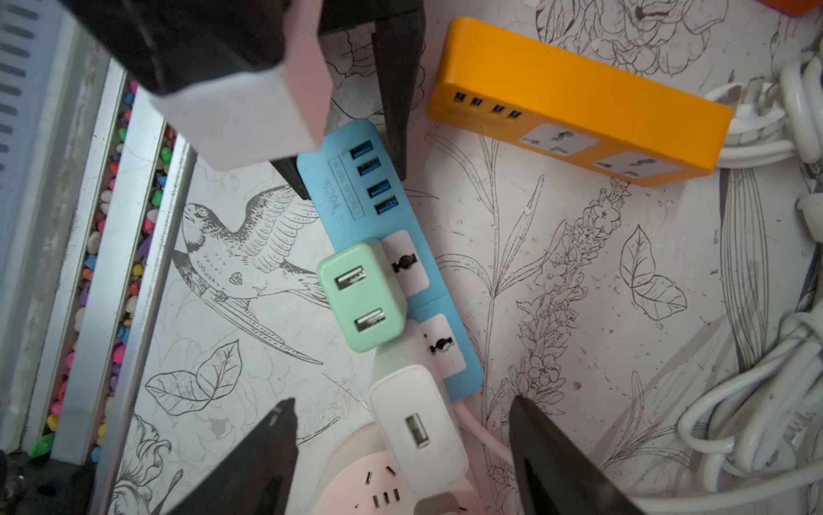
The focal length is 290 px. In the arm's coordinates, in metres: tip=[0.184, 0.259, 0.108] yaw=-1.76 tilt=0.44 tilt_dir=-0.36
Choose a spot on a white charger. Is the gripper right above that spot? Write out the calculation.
White charger: pixel (418, 428)
Going straight down, the gripper lands at: (402, 392)
Offset right in the picture ≈ 0.007 m
Offset up in the picture ≈ -0.014 m
Picture right, in the arm's axes = (cos(yaw), sin(yaw)) = (cos(-1.76), sin(-1.76)) = (-0.188, -0.982)
Picture up, in the arm's axes = (-sin(yaw), cos(yaw)) = (0.982, -0.188)
Move = offset right × picture right + offset up × picture up = 0.007 × (-0.188, -0.982) + (-0.014) × (0.982, -0.188) = (-0.015, -0.004) m
New position = tip + move = (0.184, 0.259) + (-0.015, -0.004) = (0.169, 0.255) m
Length of the move = √((-0.015)² + (-0.004)²) = 0.016 m
Lined up (within 0.02 m)? 0.016 < 0.02, so yes
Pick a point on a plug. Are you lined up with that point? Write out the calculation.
Plug: pixel (363, 296)
Going straight down, the gripper lands at: (402, 392)
Offset right in the picture ≈ -0.016 m
Offset up in the picture ≈ 0.032 m
Picture right, in the arm's axes = (cos(yaw), sin(yaw)) = (cos(-1.76), sin(-1.76)) = (-0.188, -0.982)
Picture up, in the arm's axes = (-sin(yaw), cos(yaw)) = (0.982, -0.188)
Move = offset right × picture right + offset up × picture up = -0.016 × (-0.188, -0.982) + 0.032 × (0.982, -0.188) = (0.034, 0.010) m
New position = tip + move = (0.184, 0.259) + (0.034, 0.010) = (0.218, 0.269) m
Length of the move = √(0.034² + 0.010²) = 0.035 m
Lined up (within 0.02 m)? 0.035 ≥ 0.02, so no
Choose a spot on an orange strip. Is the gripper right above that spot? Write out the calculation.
Orange strip: pixel (569, 98)
Going straight down, the gripper lands at: (402, 392)
Offset right in the picture ≈ 0.087 m
Offset up in the picture ≈ 0.121 m
Picture right, in the arm's axes = (cos(yaw), sin(yaw)) = (cos(-1.76), sin(-1.76)) = (-0.188, -0.982)
Picture up, in the arm's axes = (-sin(yaw), cos(yaw)) = (0.982, -0.188)
Move = offset right × picture right + offset up × picture up = 0.087 × (-0.188, -0.982) + 0.121 × (0.982, -0.188) = (0.102, -0.108) m
New position = tip + move = (0.184, 0.259) + (0.102, -0.108) = (0.286, 0.151) m
Length of the move = √(0.102² + (-0.108)²) = 0.149 m
Lined up (within 0.02 m)? 0.149 ≥ 0.02, so no
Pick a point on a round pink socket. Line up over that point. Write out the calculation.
Round pink socket: pixel (355, 486)
Going straight down, the gripper lands at: (402, 392)
Offset right in the picture ≈ -0.023 m
Offset up in the picture ≈ -0.083 m
Picture right, in the arm's axes = (cos(yaw), sin(yaw)) = (cos(-1.76), sin(-1.76)) = (-0.188, -0.982)
Picture up, in the arm's axes = (-sin(yaw), cos(yaw)) = (0.982, -0.188)
Move = offset right × picture right + offset up × picture up = -0.023 × (-0.188, -0.982) + (-0.083) × (0.982, -0.188) = (-0.077, 0.038) m
New position = tip + move = (0.184, 0.259) + (-0.077, 0.038) = (0.107, 0.297) m
Length of the move = √((-0.077)² + 0.038²) = 0.086 m
Lined up before moving (within 0.02 m)? 0.086 ≥ 0.02, so no
